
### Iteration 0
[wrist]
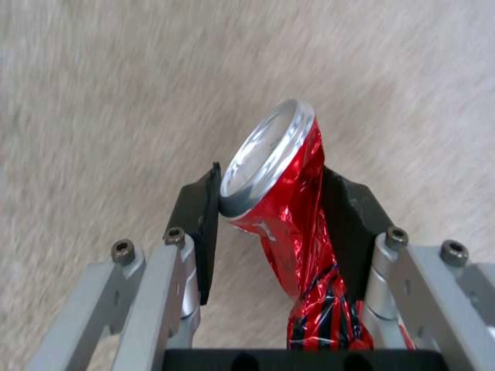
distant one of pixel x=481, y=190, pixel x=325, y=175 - Pixel x=481, y=190.
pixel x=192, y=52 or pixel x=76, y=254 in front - Pixel x=76, y=254.

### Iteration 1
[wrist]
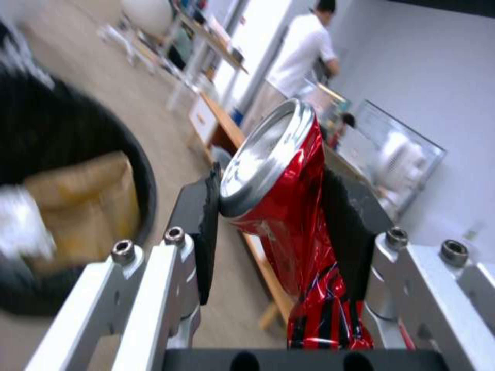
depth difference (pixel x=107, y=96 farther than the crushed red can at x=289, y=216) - 170.0 cm.

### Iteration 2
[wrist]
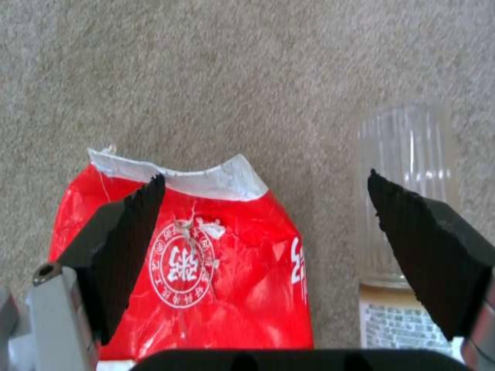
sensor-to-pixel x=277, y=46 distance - 20.7 cm.
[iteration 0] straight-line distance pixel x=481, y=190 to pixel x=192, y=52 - 38.3 cm.

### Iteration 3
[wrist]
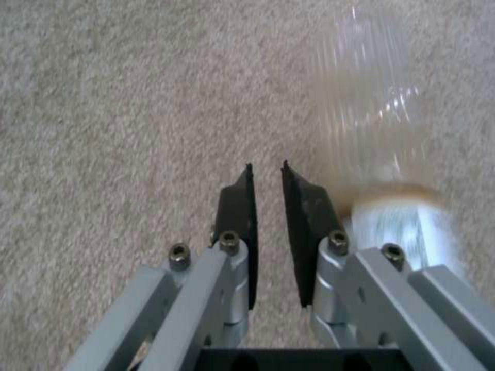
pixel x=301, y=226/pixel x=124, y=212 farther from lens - Pixel x=124, y=212.
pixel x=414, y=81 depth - 20.2 cm.
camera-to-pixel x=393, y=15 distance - 21.9 cm.

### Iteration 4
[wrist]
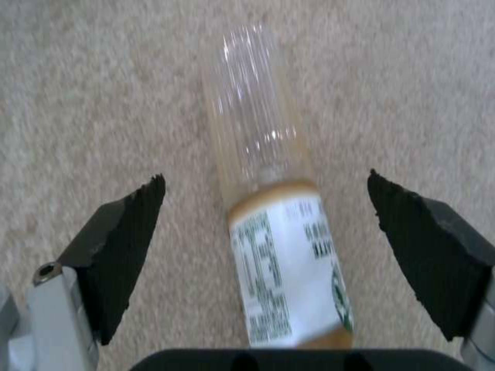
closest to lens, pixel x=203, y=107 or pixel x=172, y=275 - Pixel x=172, y=275.
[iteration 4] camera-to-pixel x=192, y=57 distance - 20.7 cm.
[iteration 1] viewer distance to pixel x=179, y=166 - 182.2 cm.
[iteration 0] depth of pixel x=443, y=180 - 30.2 cm.
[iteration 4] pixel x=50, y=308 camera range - 6.1 cm.
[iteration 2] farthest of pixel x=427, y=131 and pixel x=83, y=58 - Pixel x=83, y=58.
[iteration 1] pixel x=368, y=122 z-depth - 430.8 cm.
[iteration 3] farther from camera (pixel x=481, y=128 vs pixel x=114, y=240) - Pixel x=481, y=128.
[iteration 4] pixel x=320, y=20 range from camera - 24.1 cm.
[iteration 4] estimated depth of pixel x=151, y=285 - 15.8 cm.
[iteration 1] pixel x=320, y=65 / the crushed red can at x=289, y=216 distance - 250.6 cm.
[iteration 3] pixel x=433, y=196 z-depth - 17.5 cm.
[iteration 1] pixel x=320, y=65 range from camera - 237.5 cm.
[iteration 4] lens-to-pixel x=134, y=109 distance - 18.7 cm.
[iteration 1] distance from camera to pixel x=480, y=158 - 318.9 cm.
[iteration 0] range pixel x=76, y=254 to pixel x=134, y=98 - 8.3 cm.
